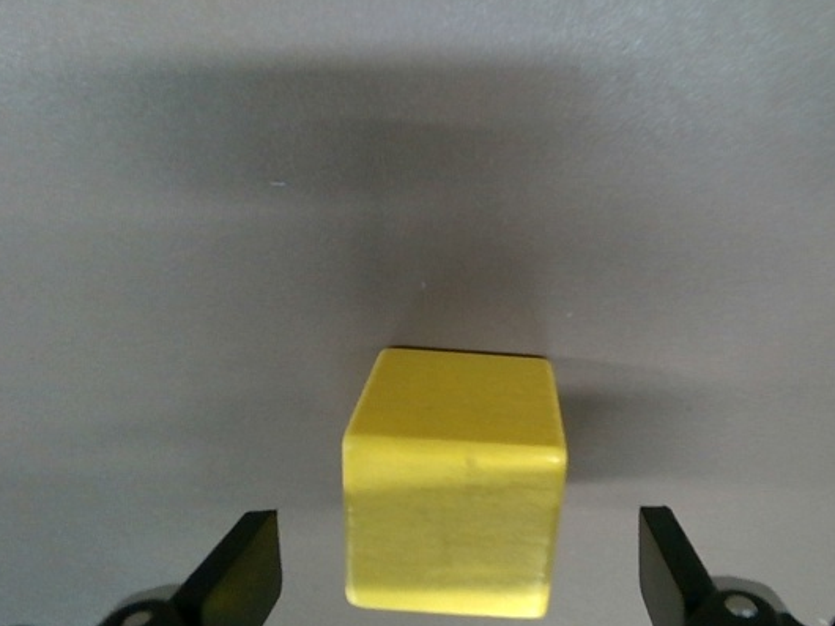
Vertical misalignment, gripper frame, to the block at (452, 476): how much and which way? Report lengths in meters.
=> Up: 0.024 m.
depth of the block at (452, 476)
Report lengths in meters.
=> Around 0.134 m.
